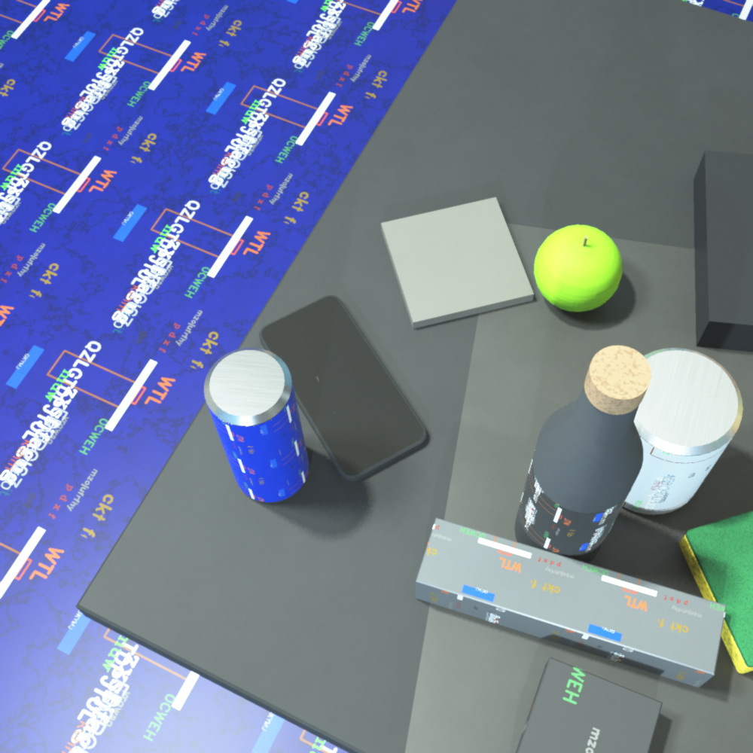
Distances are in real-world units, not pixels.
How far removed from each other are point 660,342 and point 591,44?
0.308 m

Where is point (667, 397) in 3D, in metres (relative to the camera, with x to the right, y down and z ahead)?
(0.178, 0.013, 0.634)

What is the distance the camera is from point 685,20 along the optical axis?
3.059ft

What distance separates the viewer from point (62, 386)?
1.752 m

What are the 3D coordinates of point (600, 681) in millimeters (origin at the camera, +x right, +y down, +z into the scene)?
(138, 188, 637)

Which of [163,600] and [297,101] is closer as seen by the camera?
[163,600]

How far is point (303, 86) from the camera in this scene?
2.055m

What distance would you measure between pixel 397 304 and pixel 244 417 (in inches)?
8.94

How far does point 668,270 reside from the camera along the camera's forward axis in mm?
807

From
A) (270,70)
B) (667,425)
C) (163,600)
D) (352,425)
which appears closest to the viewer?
(667,425)

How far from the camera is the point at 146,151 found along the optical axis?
1.987 metres

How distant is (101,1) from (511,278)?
1699mm

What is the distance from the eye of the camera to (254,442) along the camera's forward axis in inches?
24.86

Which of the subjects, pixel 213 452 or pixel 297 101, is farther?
pixel 297 101

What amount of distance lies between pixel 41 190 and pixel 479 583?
5.072 ft

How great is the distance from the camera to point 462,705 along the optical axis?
2.158 ft

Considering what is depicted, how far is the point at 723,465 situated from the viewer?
0.730 metres
